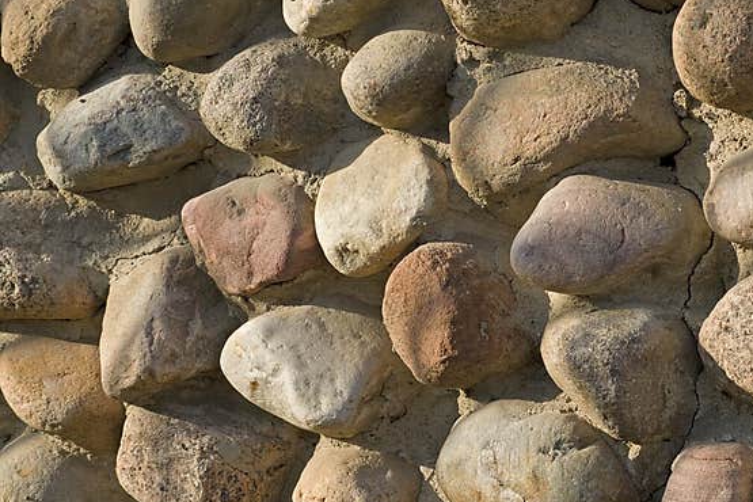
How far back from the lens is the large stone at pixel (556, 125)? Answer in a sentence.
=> It's 6.4 feet away.
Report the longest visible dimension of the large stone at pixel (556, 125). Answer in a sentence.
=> I make the large stone at pixel (556, 125) about 0.7 feet.
